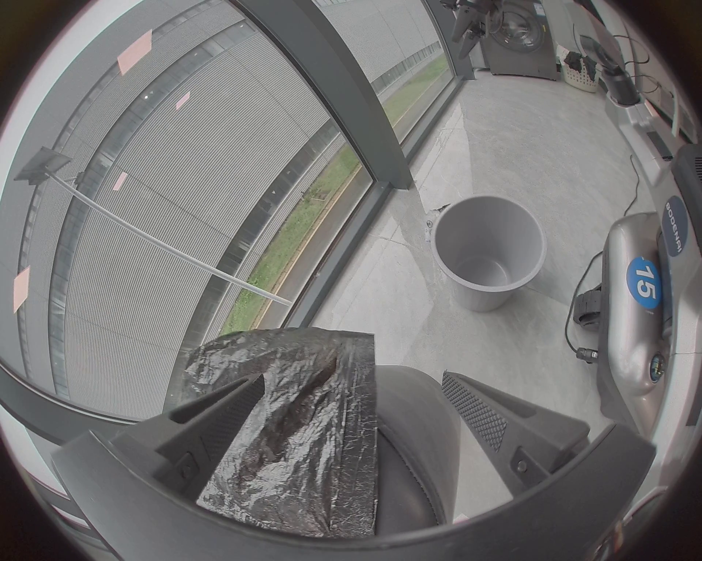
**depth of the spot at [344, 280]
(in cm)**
74.7 cm

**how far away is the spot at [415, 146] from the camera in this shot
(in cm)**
80.5 cm

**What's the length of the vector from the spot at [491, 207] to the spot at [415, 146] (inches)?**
27.2 in

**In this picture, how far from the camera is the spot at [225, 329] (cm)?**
57.1 cm

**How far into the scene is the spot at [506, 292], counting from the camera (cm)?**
26.8 cm

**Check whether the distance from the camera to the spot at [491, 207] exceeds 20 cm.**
yes

